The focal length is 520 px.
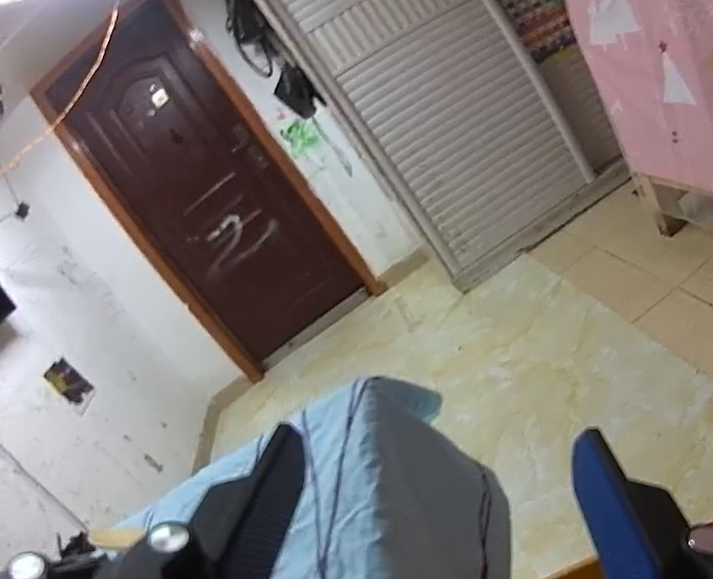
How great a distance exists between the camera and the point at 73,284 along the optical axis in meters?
2.312

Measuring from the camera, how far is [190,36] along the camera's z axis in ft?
7.479

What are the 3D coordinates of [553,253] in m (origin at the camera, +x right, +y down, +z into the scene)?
(0.781, -0.151, 1.968)

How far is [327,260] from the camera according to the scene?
2736 mm

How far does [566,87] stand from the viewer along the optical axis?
6.396 ft

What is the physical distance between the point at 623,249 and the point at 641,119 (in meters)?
0.538

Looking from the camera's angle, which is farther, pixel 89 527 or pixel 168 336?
pixel 168 336

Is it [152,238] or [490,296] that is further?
[152,238]

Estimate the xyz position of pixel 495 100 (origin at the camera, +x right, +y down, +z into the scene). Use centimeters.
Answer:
(53.4, -75.9, 191.9)

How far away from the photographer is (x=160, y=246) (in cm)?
261.8

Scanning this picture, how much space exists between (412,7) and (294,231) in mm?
1295

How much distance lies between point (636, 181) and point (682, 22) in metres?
0.679

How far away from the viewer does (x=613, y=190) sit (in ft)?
6.721

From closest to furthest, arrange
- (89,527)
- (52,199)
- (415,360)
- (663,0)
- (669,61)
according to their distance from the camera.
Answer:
(663,0) → (669,61) → (89,527) → (415,360) → (52,199)

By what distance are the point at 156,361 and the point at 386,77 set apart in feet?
6.005

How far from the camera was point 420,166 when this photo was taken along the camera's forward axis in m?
1.976

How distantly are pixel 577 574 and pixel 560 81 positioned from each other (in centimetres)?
210.2

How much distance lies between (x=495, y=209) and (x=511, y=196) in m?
0.090

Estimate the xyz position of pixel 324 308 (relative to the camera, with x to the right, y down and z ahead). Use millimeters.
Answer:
(-176, 98, 2810)

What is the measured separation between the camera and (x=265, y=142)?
2.470 m

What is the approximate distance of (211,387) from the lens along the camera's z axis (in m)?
2.843

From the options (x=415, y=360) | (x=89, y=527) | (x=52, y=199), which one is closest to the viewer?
(x=89, y=527)

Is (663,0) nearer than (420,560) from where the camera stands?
No
